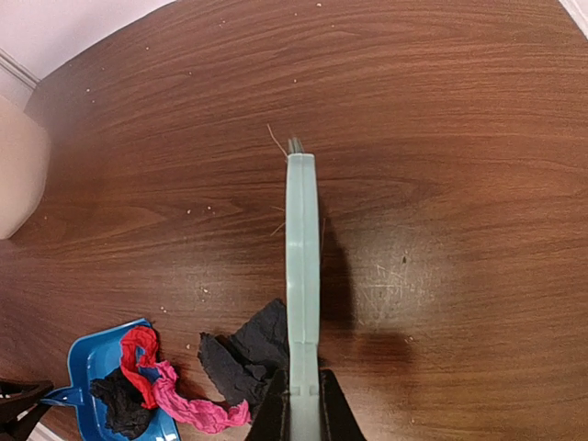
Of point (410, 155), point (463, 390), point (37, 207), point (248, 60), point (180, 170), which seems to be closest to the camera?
point (463, 390)

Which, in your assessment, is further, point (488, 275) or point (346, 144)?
point (346, 144)

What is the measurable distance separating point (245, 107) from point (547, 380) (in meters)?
0.351

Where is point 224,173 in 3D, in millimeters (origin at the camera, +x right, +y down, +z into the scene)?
(-67, -41, 276)

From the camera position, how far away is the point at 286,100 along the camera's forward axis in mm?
283

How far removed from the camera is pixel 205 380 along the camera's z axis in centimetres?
21.9

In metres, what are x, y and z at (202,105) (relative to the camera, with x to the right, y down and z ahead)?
(-0.105, -0.124, 0.316)

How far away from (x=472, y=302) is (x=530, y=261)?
0.055 meters

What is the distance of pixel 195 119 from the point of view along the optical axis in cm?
31.1

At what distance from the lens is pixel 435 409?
0.555 ft

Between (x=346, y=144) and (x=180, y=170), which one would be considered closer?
(x=346, y=144)

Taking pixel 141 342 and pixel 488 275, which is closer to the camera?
pixel 488 275

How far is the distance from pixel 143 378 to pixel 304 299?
218 millimetres

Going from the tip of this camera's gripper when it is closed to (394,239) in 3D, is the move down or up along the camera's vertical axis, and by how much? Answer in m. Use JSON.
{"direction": "up", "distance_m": 0.040}

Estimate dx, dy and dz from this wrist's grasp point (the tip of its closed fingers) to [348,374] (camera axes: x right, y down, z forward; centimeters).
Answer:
(3.3, 5.2, 10.2)

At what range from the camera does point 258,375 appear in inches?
7.81

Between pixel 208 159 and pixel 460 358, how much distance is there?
0.271m

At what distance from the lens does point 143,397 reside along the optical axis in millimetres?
216

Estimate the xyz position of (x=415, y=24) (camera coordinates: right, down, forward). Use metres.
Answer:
(0.126, -0.209, 0.275)

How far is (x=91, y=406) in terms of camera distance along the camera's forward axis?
225 mm

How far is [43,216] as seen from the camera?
0.358 meters

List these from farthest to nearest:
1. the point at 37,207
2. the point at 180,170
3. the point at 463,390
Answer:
the point at 37,207, the point at 180,170, the point at 463,390

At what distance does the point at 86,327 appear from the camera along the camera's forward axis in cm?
27.0

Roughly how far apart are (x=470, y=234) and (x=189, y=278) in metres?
0.226

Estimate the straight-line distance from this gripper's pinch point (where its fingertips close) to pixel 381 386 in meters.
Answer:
0.123

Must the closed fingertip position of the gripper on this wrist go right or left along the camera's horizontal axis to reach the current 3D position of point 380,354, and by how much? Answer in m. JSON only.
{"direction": "right", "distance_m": 0.054}

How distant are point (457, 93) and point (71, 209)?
462 millimetres
